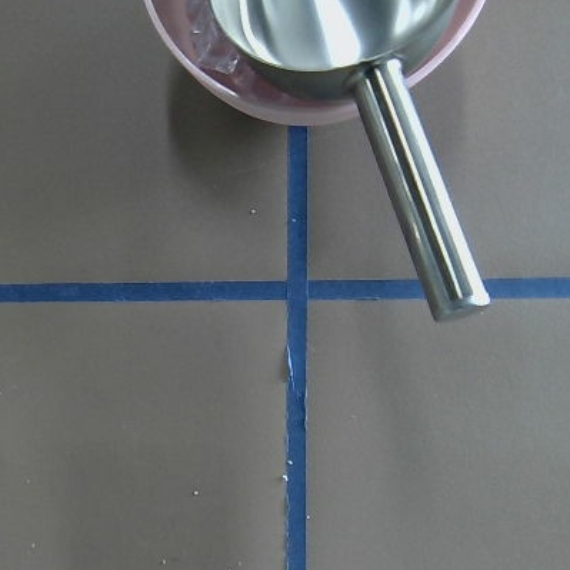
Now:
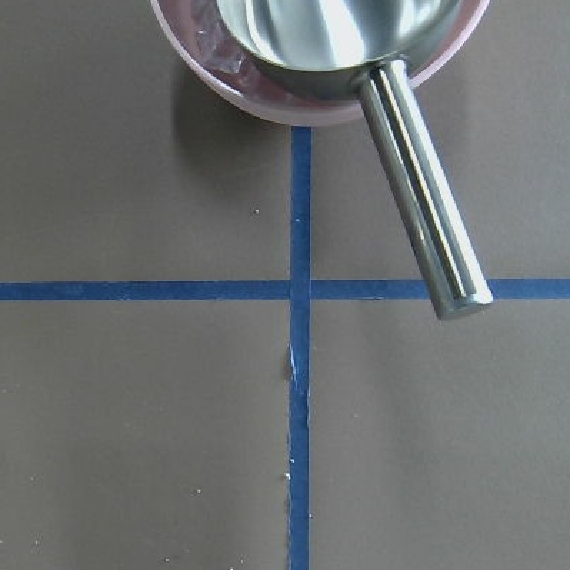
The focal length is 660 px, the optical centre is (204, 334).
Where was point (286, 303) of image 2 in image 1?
[283, 304]
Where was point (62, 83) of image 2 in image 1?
[57, 83]
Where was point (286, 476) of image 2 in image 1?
[284, 478]
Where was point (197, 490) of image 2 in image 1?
[195, 492]
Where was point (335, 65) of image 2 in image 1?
[330, 64]
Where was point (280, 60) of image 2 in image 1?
[275, 60]
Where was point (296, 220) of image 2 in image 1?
[293, 220]
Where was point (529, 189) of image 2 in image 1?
[527, 188]
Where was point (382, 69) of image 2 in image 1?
[377, 68]
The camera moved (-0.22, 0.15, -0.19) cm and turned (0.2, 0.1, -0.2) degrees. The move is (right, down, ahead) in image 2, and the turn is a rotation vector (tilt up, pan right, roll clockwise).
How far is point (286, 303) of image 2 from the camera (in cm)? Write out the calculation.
Same point in image 1: (283, 304)
Lens distortion: small
Corrected for the turn = (283, 304) rotated by (-0.2, -0.1, 0.2) degrees = (282, 307)
Disparity in x = 282 - 286 = -4 px, too small to triangulate
Depth ~ 33.9 cm
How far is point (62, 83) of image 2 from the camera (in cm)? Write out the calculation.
Same point in image 1: (57, 83)
Lens distortion: small
Corrected for the turn = (57, 83) rotated by (-0.2, -0.1, 0.2) degrees = (57, 85)
Disparity in x = 57 - 62 = -5 px, too small to triangulate
Depth ~ 35.9 cm
